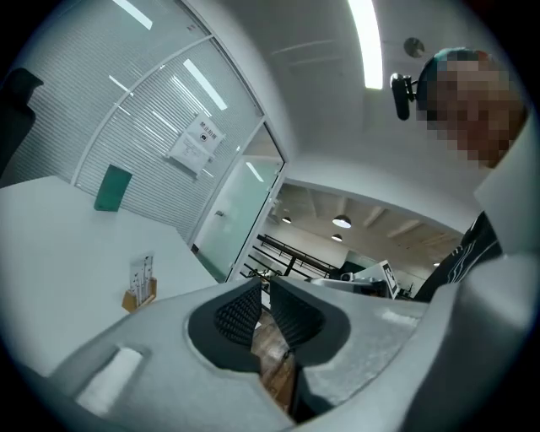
<question>the depth at the spot at pixel 256,186 (metres)?</question>
<answer>2.28</answer>
<question>What's the 3D distance the spot at pixel 285,224 to the spot at pixel 312,161 (metres)?</question>
<answer>4.69</answer>
<question>Distance of the spot at pixel 312,161 from the lens (metres)?</question>
<answer>2.26</answer>
<question>From the camera, how far is the spot at pixel 315,176 (metres)?</question>
<answer>2.08</answer>
<question>Determine whether the spot at pixel 314,175 is located at a distance greater than 3 metres from the camera. True or false?</question>
<answer>False</answer>
<question>what is distance of the spot at pixel 252,217 to the camera
[metres]</question>
<answer>2.11</answer>
<question>Depth reading at the spot at pixel 285,224 (metres)?</question>
<answer>6.69</answer>
<question>how far away is the spot at pixel 343,121 from the camera in this shot
[metres]</question>
<answer>1.98</answer>
